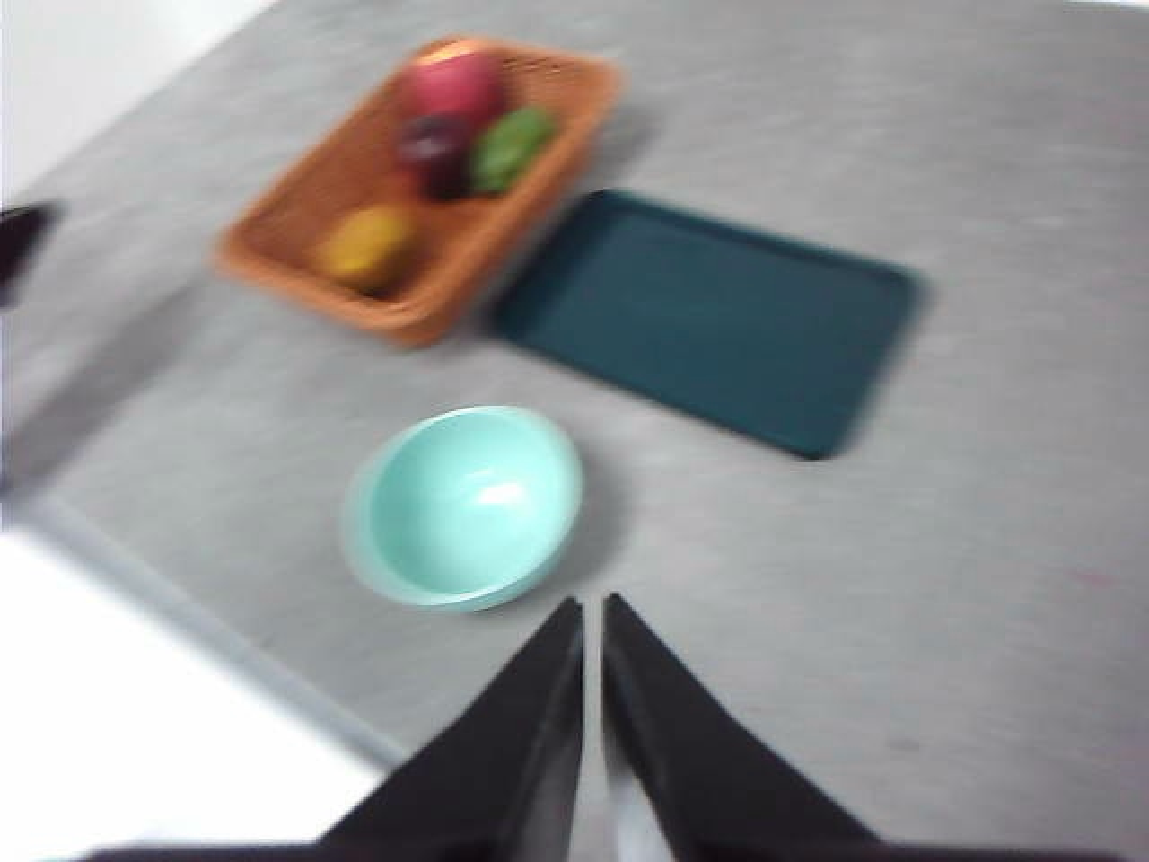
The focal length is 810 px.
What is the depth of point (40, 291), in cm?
67.0
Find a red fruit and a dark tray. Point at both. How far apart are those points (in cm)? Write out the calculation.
Red fruit: at (456, 79), depth ~ 63.5 cm
Dark tray: at (760, 333), depth ~ 54.0 cm
Offset in the image plane ~ 30.1 cm
Depth offset = 63.5 - 54.0 = 9.5 cm
Straight-line distance = sqrt(offset in the image plane**2 + depth offset**2) = sqrt(30.1**2 + 9.5**2) = 31.6 cm
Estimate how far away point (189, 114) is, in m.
0.80
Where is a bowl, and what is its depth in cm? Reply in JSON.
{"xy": [460, 512], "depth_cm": 48.4}
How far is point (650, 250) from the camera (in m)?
0.60
